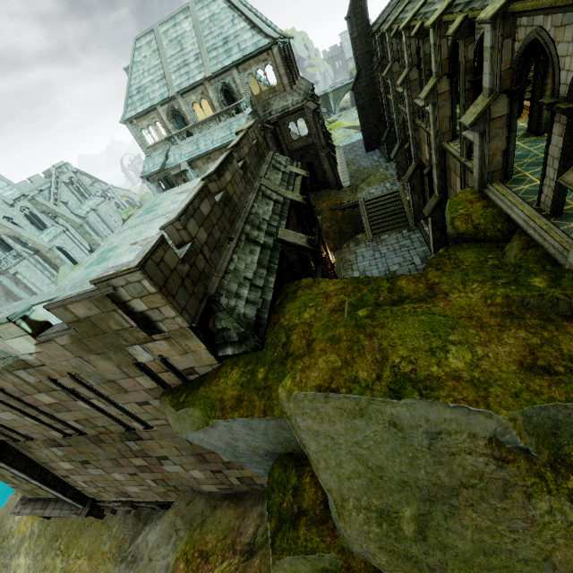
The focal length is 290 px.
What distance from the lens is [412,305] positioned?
5.20 metres

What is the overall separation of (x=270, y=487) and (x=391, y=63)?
29453 mm

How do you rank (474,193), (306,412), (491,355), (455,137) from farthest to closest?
(455,137) > (474,193) > (306,412) > (491,355)

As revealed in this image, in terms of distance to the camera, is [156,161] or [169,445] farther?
[156,161]

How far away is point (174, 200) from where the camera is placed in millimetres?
17469

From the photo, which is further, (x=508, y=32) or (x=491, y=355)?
(x=508, y=32)

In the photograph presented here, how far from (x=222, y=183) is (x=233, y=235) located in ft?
6.91

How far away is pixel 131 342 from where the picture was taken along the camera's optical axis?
310 inches

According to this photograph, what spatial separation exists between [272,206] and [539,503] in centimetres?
1248

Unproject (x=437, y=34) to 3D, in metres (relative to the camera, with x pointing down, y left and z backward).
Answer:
(-11.55, -6.91, -13.12)

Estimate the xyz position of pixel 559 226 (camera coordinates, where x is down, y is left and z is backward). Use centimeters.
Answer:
(-178, -817, -859)

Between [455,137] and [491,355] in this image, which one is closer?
[491,355]

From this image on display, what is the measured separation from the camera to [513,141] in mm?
10359

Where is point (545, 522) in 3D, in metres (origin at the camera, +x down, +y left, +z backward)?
(2.76, -3.03, -3.35)

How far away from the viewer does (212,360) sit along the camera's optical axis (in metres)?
8.08

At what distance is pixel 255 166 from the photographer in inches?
589

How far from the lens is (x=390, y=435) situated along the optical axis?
167 inches

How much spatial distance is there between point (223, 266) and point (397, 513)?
7257mm

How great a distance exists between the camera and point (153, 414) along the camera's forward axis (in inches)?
426

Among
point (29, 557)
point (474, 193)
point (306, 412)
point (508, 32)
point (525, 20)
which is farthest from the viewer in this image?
point (29, 557)

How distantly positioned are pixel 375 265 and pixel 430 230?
5280mm

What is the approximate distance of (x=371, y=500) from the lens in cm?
456

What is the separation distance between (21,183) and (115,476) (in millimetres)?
57662
